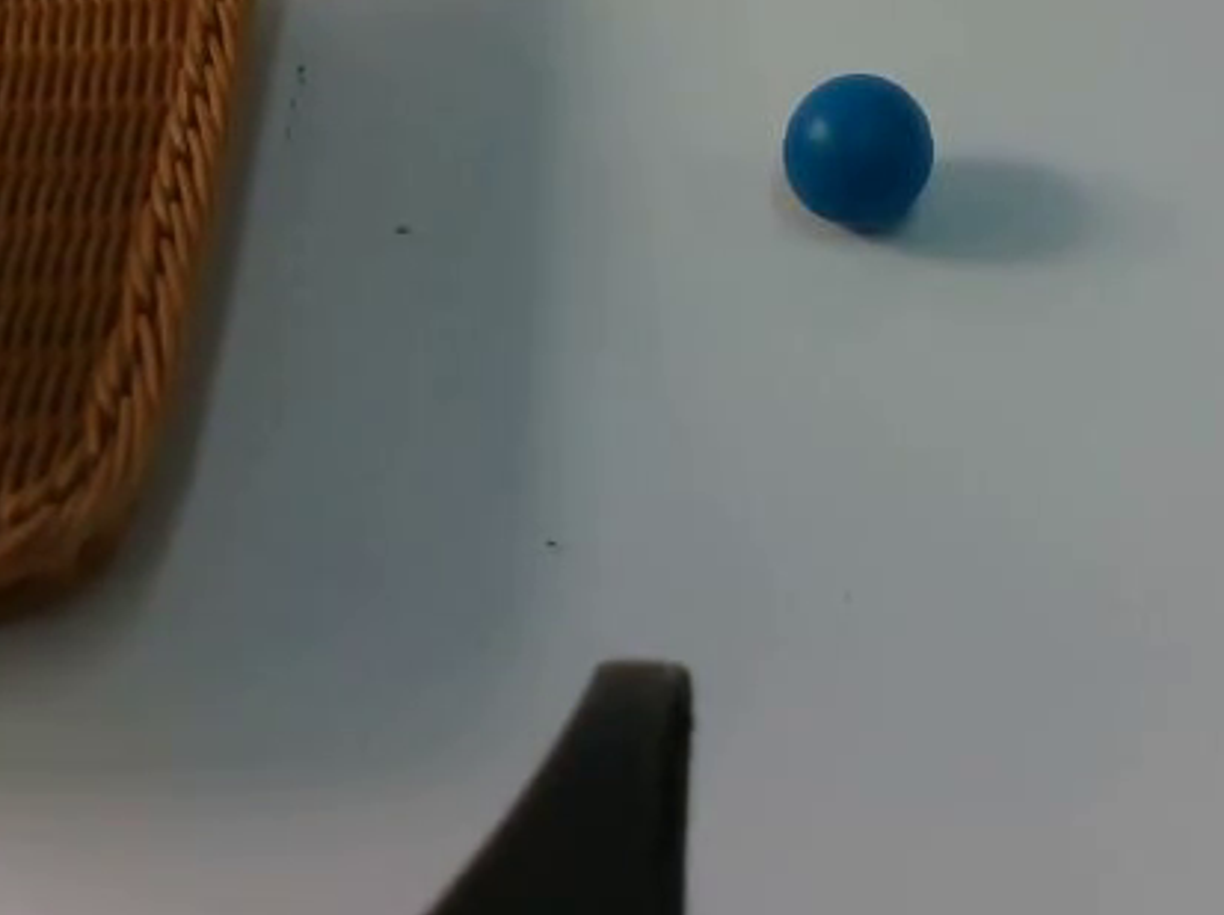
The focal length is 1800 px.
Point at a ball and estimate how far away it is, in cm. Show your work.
Location: (857, 149)
Edges: (827, 219), (888, 81)
Size in pixels = √((888 - 827)² + (219 - 81)²) = 151 px
True size ≈ 4.2 cm
Distance from the camera = focal length × true size / size in pixels = 1800 × 4.2 / 151 = 50.1 cm
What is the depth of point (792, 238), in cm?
51.8
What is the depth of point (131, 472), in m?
0.429
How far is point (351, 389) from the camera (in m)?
0.485
